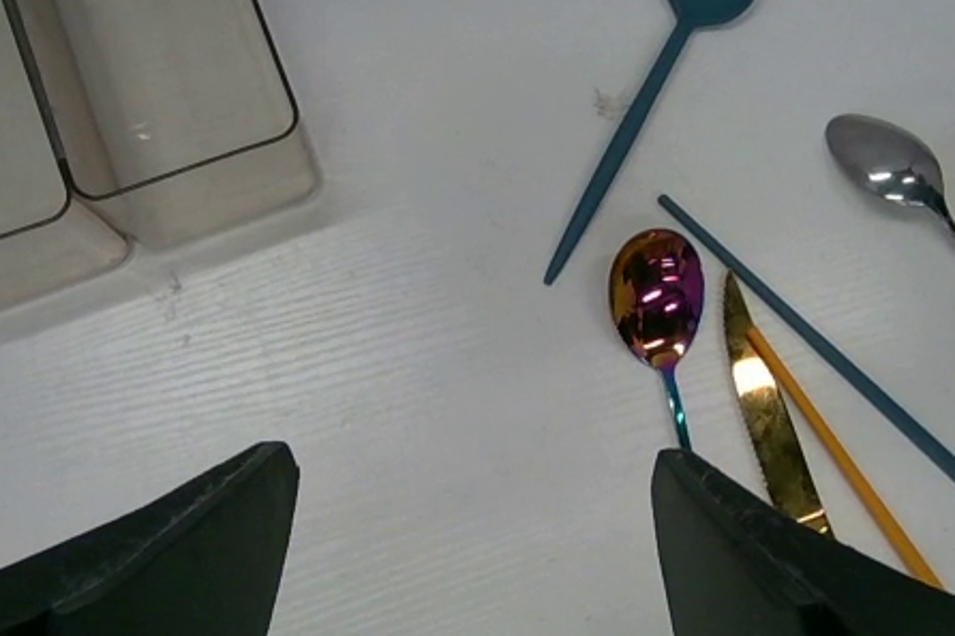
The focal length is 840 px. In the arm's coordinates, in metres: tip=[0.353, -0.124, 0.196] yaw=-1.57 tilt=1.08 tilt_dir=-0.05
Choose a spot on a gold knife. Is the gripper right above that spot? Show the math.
Gold knife: at (765, 420)
Where the gripper would land: (444, 503)
Error right in the picture ≈ 0.126 m
Error up in the picture ≈ 0.034 m
Picture right, in the arm's axes = (cos(yaw), sin(yaw)) = (cos(-1.57), sin(-1.57)) = (0.001, -1.000)
Picture up, in the arm's axes = (-sin(yaw), cos(yaw)) = (1.000, 0.001)
Move = error right × picture right + error up × picture up = 0.126 × (0.001, -1.000) + 0.034 × (1.000, 0.001) = (0.034, -0.126) m
Target = tip + move = (0.353, -0.124) + (0.034, -0.126) = (0.387, -0.250) m
Distance to move = √(0.034² + (-0.126)²) = 0.131 m
Lined up (within 0.02 m)? 0.131 ≥ 0.02, so no
